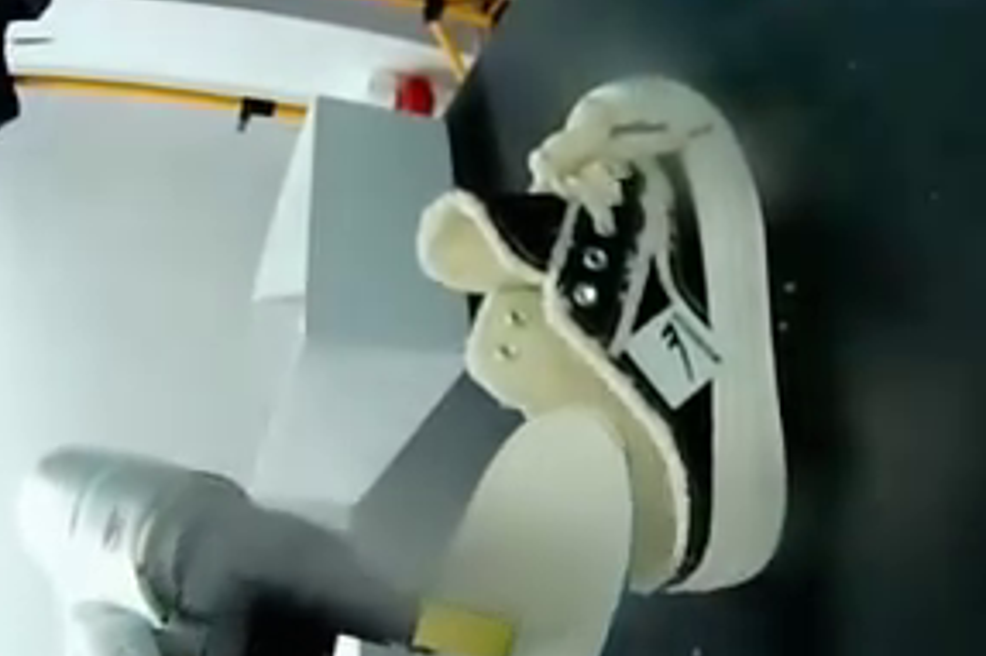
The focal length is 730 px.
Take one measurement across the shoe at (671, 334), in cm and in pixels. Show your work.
Actual size ≈ 12.6 cm
Opposite edges: (511, 406), (769, 291)
Apparent size = sqrt((769 - 511)^2 + (406 - 291)^2) = 282 px
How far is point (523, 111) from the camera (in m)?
0.541
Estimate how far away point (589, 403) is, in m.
0.317
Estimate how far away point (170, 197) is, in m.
1.839
